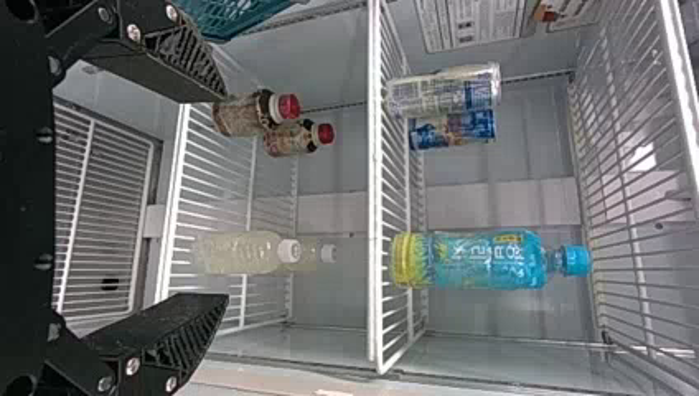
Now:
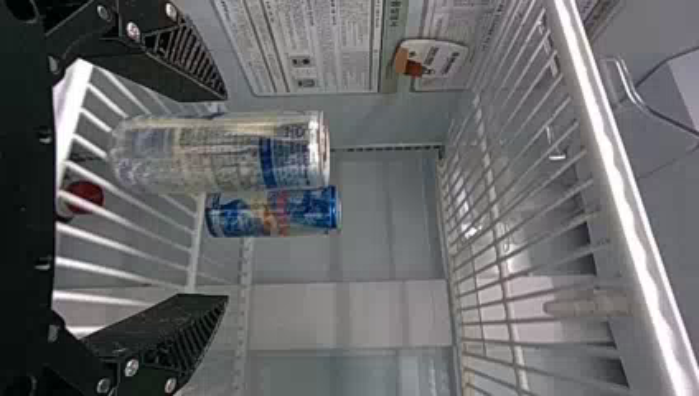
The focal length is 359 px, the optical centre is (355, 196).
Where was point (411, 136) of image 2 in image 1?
[544, 66]
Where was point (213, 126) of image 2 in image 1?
[438, 77]
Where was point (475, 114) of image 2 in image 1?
[601, 43]
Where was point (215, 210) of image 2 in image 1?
[413, 132]
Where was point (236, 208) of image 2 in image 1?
[427, 129]
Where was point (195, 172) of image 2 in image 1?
[429, 104]
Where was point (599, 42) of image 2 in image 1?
out of view
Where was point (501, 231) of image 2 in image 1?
[620, 128]
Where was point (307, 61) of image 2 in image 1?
[469, 25]
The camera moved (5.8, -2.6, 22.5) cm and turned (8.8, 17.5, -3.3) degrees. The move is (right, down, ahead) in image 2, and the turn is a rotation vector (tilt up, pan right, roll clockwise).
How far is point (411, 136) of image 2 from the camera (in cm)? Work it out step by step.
Same point in image 1: (544, 66)
Lens distortion: small
Corrected for the turn = (544, 66) rotated by (-8.8, -17.5, 3.3) degrees = (420, 142)
Shift in x = 420 − 411 = 9 px, too small to triangulate
Depth by eye ≈ 50.2 cm
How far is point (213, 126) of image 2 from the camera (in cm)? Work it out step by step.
Same point in image 1: (438, 77)
Lens distortion: small
Corrected for the turn = (438, 77) rotated by (-8.8, -17.5, 3.3) degrees = (330, 140)
Shift in x = 330 − 213 = 117 px
Pixels from centre = 330 − 355 = -25 px
Depth = (focal length × move right − pixels from centre × move ahead) ÷ shift = (359 × 5.8 − (-25) × 22.5) ÷ 117 = (2082.2 − (-562.5)) ÷ 117 = 2644.7 ÷ 117 = 22.6 cm
